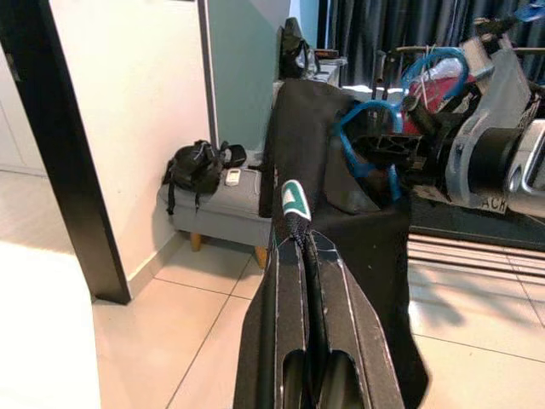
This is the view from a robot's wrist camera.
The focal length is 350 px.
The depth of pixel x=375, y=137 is 11 inches.
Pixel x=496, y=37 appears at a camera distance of 9 inches.
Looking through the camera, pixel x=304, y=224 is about 4 inches away.
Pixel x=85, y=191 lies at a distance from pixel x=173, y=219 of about 13 inches.
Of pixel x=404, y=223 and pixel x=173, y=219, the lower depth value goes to pixel x=404, y=223.
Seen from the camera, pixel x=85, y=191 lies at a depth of 38 inches.
